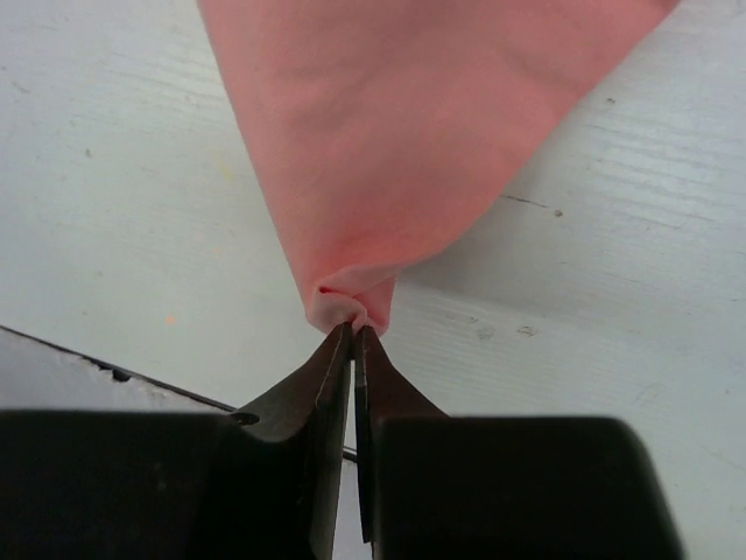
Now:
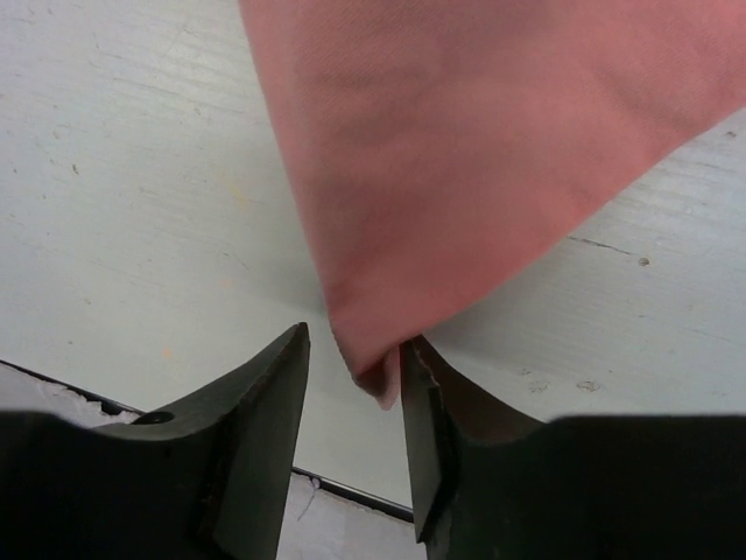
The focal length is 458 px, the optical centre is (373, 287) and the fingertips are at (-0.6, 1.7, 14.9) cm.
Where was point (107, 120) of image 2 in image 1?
[114, 109]
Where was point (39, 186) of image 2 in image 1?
[58, 169]
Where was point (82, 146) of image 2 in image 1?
[93, 132]
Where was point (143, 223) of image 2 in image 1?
[146, 198]
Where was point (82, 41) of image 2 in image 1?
[93, 43]
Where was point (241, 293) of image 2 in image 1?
[231, 258]
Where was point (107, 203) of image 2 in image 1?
[115, 182]
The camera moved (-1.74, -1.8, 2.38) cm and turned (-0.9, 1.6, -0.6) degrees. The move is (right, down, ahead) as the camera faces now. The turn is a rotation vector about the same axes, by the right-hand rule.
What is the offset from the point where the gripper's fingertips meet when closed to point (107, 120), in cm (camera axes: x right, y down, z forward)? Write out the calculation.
Same point in image 1: (114, 109)
Lens distortion: small
Without the rotation = (114, 109) rotated by (0.9, -1.6, 0.6) degrees = (97, 95)
Disparity in y = 95 - 120 = -25 px
Pixels from centre = 95 - 287 = -192 px
Depth = (focal length · move down - pixels from centre · move ahead) / disparity = (458 · (-1.8) - (-192) · 2.38) / (-25) = (-824.4 - (-456.96)) / (-25) = -367.44 / (-25) = 14.7 cm
Right of the camera = (x - centre x) · depth / focal length = (107 - 373) · 14.7 / 458 = -8.5 cm
Down from the camera = (y - centre y) · depth / focal length = (120 - 287) · 14.7 / 458 = -5.4 cm
Offset = (right, down, depth) - fingertips = (-8.5, -5.4, 14.7) - (-0.6, 1.7, 14.9) = (-7.9, -7.1, -0.2) cm
Between the fingers? no
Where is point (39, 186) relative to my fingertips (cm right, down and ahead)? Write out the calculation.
Same point in image 1: (58, 169)
Lens distortion: small
Without the rotation = (58, 169) rotated by (0.9, -1.6, 0.6) degrees = (39, 155)
Disparity in y = 155 - 186 = -31 px
Pixels from centre = 155 - 287 = -132 px
Depth = (focal length · move down - pixels from centre · move ahead) / disparity = (458 · (-1.8) - (-132) · 2.38) / (-31) = (-824.4 - (-314.16)) / (-31) = -510.24 / (-31) = 16.5 cm
Right of the camera ≈ -12.2 cm
Down from the camera ≈ -3.7 cm
Offset = (right, down, depth) - fingertips = (-12.2, -3.7, 16.5) - (-0.6, 1.7, 14.9) = (-11.6, -5.4, 1.6) cm
Between the fingers? no
